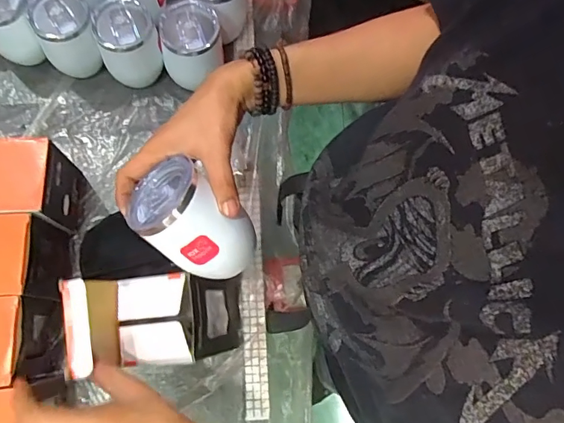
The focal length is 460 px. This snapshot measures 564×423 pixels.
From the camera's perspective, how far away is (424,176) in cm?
29.4

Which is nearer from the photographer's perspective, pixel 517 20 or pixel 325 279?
pixel 517 20

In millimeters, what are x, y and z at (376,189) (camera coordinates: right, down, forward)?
(69, -16, 343)

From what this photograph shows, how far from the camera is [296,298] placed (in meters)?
0.621

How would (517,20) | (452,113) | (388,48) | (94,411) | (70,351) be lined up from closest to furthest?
(517,20), (452,113), (94,411), (70,351), (388,48)

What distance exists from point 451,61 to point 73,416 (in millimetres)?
360

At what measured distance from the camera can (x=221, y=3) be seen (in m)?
0.593

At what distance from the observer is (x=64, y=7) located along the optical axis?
58.0cm

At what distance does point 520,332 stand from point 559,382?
0.021 metres

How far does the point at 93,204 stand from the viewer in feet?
2.059

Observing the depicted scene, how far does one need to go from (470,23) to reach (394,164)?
0.103 meters

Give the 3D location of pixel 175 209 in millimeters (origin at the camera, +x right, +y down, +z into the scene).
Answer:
(-92, -2, 385)

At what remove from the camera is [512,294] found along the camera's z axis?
20.8cm

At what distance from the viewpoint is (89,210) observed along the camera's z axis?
62.5 cm

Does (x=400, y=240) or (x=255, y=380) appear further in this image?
(x=255, y=380)

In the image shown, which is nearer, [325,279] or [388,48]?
[325,279]

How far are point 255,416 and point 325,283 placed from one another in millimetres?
282

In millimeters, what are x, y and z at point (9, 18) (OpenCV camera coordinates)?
(-367, -259, 574)

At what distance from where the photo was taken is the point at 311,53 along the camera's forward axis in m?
0.432

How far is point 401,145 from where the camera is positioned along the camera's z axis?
32.5 centimetres

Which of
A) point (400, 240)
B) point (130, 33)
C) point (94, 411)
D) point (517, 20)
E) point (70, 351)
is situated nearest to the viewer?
point (517, 20)

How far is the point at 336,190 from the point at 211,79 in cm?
15.6

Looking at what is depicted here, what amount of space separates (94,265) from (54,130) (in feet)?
0.752
